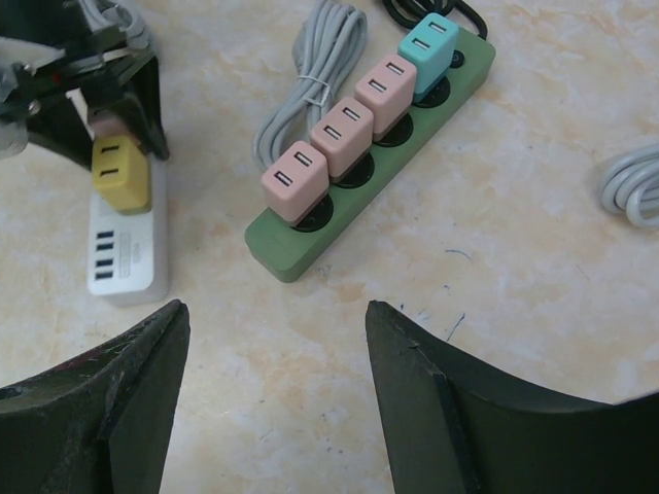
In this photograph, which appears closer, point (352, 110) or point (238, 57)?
point (352, 110)

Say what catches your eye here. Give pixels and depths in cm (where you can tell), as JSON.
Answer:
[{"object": "yellow plug", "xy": [122, 173], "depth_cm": 27.8}, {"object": "coiled grey cable", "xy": [318, 71]}, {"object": "white strip", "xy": [128, 262], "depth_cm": 30.5}]

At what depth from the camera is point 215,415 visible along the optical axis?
301mm

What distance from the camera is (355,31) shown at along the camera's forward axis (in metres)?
0.383

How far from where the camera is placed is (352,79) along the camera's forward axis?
1.280 feet

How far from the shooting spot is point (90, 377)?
8.0 centimetres

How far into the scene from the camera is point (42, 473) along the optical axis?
2.25 inches

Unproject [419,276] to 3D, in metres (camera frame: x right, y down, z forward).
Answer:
(0.065, 0.022, 0.332)

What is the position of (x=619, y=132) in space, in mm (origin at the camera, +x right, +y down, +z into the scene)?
(227, -90, 368)

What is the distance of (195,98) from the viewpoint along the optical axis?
389 mm

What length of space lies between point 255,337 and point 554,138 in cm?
28.0

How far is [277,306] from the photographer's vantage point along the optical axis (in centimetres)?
32.6

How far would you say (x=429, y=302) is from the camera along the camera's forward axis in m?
0.325

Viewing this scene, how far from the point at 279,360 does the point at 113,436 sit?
236 millimetres

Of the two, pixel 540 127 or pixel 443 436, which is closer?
pixel 443 436

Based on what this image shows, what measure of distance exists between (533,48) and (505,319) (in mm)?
239

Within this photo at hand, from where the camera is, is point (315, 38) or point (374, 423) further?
point (315, 38)

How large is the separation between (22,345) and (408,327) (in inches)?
12.97
